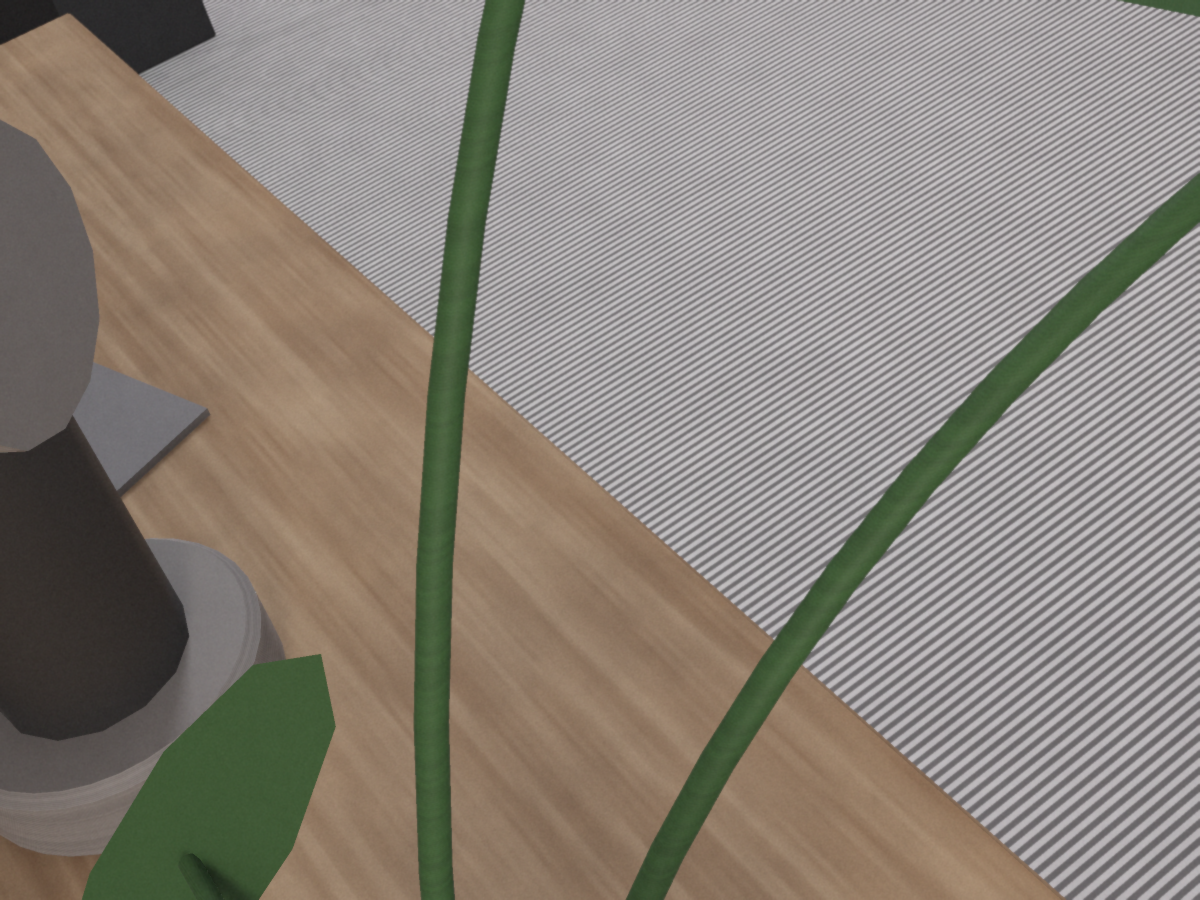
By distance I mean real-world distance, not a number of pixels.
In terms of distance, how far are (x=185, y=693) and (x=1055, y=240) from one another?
1.574 m

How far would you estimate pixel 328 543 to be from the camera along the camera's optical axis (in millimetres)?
607

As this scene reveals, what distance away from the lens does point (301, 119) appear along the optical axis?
2451mm

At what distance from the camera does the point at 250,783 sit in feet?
0.901

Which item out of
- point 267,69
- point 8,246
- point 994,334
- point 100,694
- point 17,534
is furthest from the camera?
point 267,69

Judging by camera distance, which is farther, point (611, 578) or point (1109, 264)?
point (611, 578)

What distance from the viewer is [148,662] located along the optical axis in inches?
20.24

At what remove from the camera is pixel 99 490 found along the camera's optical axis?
19.11 inches

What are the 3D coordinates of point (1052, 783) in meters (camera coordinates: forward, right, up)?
(1.379, 0.395, -0.291)

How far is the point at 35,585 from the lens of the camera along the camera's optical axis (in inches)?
18.52

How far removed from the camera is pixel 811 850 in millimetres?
473

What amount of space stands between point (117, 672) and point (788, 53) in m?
1.972

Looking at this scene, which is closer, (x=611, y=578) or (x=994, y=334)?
(x=611, y=578)

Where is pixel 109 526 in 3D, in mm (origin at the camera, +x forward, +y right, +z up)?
(490, -152, -24)

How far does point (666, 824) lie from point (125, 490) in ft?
1.695

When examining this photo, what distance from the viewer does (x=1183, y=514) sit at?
156.3 cm

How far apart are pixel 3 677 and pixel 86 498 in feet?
0.217

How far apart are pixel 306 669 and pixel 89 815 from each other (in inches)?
10.81

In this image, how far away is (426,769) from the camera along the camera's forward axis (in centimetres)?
17.5

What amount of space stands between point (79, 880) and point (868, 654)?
1.088 metres

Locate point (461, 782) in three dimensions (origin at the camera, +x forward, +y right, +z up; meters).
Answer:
(0.515, -0.045, -0.108)

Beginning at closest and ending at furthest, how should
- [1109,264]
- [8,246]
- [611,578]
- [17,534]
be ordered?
[1109,264] < [8,246] < [17,534] < [611,578]

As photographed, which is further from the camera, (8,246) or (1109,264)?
(8,246)
